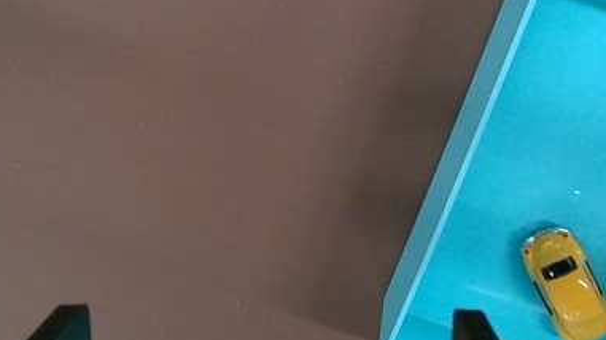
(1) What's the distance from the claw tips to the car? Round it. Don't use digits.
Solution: thirty-eight centimetres
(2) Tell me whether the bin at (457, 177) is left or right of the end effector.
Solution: right
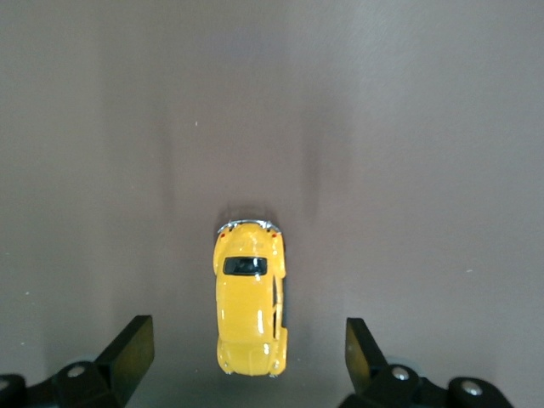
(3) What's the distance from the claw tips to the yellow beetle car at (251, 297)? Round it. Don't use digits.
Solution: three centimetres
